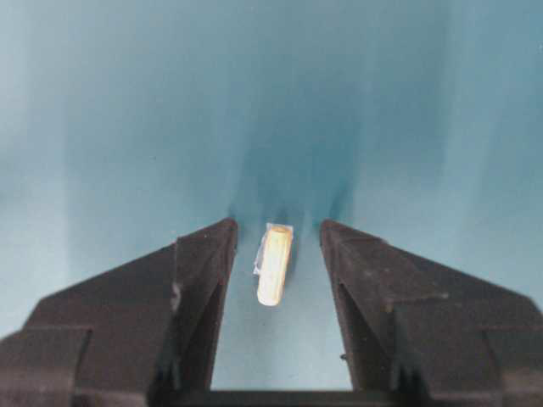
Prompt: What is the distance between the camera and point x=453, y=153 in centimeters? Round it. Tell me briefly.
Response: Around 15 cm.

Prompt: Depth reading at point x=275, y=125 in centimeters? Round it. Tell me briefly.
Response: Maybe 15 cm.

Prompt: Please tell me the depth of point x=25, y=281 as seen from the camera. Answer in centimeters. Round it. Tell me briefly.
Response: 16 cm or so.

Prompt: Is point x=505, y=370 farther from the camera than point x=217, y=183? Reply YES or NO.
Response: NO

Prompt: How much depth separates point x=34, y=331 from point x=459, y=220 in centimeters? Round it. Tell me briefly.
Response: Close to 8 cm.

